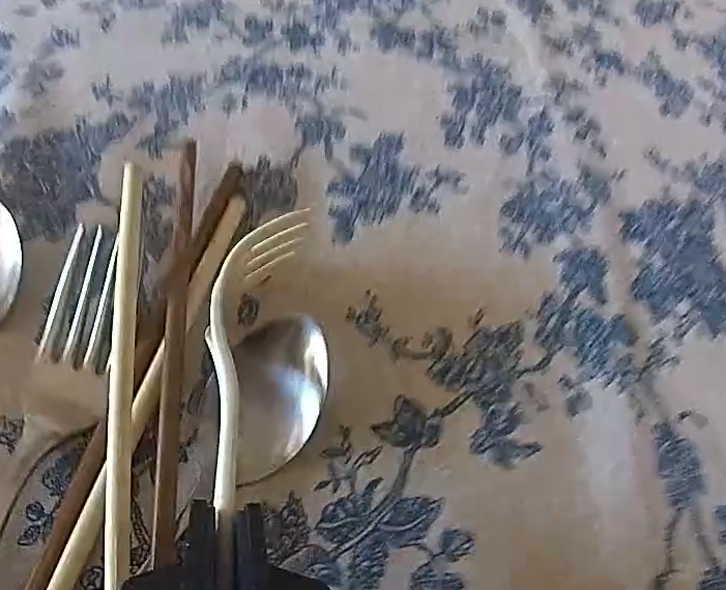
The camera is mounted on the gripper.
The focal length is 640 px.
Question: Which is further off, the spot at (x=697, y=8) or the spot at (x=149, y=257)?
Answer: spot at (x=697, y=8)

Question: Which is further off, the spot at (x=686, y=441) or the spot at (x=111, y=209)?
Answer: spot at (x=111, y=209)

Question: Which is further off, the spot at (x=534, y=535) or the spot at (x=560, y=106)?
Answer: spot at (x=560, y=106)

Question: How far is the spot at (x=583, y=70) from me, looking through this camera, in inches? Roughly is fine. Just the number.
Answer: 11

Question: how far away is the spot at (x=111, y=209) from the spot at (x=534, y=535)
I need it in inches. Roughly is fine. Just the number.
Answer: 6

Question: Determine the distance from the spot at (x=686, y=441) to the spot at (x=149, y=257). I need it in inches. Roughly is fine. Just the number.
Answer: 7

